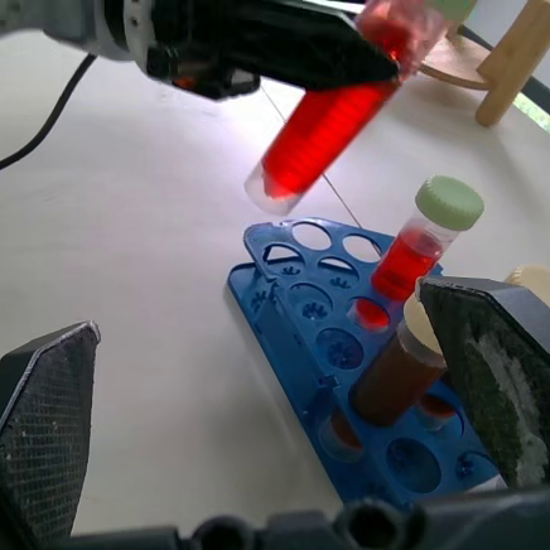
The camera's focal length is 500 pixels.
What width must the gripper clear to close on the green cap at (447,201)? Measure in cm.
Answer: It measures about 3.2 centimeters.
